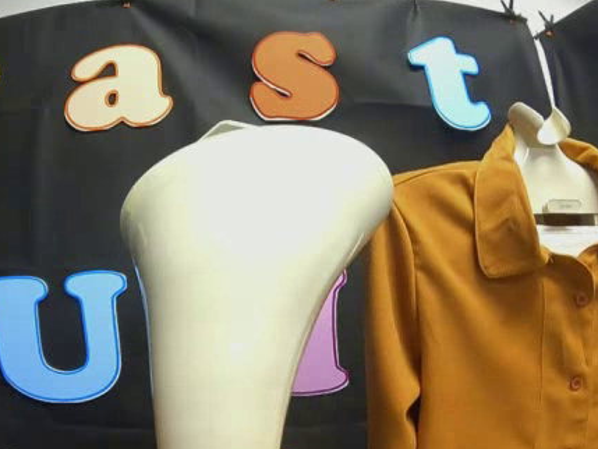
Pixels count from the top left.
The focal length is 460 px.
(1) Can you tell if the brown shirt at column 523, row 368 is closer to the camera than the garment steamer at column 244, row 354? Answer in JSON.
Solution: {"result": false}
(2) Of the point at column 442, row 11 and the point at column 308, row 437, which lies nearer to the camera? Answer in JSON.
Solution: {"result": "point at column 308, row 437"}
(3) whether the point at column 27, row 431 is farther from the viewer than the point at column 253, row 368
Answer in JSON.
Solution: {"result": true}
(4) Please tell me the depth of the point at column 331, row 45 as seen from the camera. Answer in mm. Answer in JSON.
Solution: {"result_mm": 994}
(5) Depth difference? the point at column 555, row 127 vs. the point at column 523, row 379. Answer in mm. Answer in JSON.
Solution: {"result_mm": 60}
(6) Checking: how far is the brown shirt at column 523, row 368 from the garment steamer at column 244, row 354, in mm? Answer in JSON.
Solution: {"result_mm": 375}
